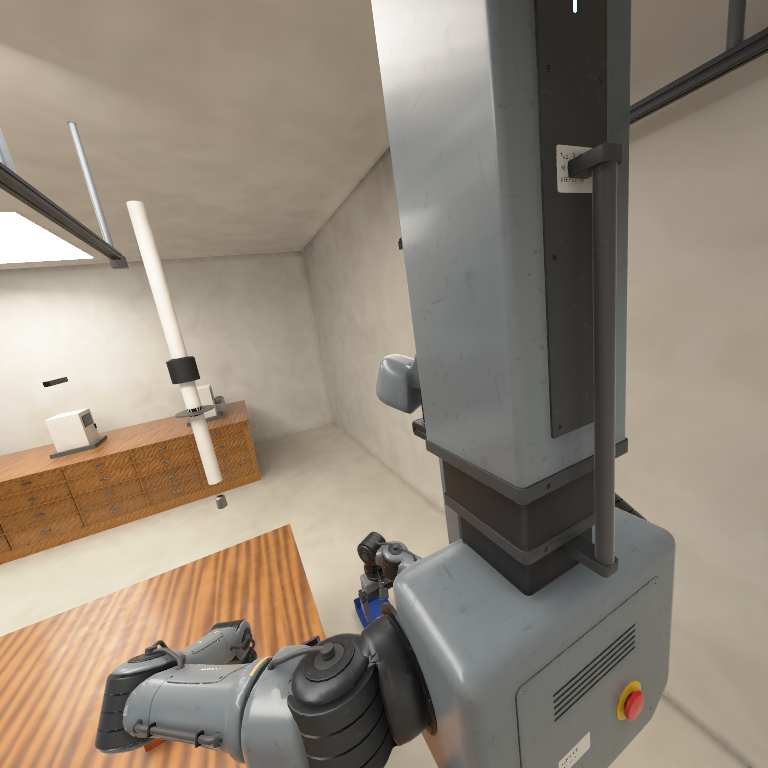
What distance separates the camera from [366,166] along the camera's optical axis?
2.805 meters

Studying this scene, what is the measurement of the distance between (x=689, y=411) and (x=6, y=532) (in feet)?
18.359

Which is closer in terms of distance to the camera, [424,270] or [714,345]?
[424,270]

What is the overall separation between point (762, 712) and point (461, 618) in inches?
73.37

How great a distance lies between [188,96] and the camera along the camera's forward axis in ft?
5.565

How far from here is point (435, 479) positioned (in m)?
3.079

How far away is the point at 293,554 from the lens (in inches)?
62.25

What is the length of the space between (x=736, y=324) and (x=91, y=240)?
2.459m

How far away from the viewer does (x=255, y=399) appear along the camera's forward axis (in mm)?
5636

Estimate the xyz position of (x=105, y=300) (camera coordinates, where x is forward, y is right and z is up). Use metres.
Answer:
(4.595, -3.970, 1.190)

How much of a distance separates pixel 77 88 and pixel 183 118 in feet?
1.503

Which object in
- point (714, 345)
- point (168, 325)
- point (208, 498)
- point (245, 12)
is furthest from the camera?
point (208, 498)

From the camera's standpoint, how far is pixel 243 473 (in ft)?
13.818

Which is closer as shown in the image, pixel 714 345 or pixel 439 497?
pixel 714 345

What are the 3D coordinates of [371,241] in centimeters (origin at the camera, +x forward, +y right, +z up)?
(316.3, -12.3, 139.8)

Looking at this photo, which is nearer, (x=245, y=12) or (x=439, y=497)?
(x=245, y=12)

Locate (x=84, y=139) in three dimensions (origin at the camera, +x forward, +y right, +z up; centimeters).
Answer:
(190.7, -177.2, 144.7)

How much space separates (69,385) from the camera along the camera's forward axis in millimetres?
4551

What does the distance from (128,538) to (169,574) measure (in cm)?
261.9

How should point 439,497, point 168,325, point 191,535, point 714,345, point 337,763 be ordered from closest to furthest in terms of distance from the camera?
point 337,763 < point 714,345 < point 168,325 < point 439,497 < point 191,535

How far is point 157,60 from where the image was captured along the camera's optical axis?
145.5 centimetres

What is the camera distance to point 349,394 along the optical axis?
16.348 feet

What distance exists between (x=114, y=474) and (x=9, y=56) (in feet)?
11.848
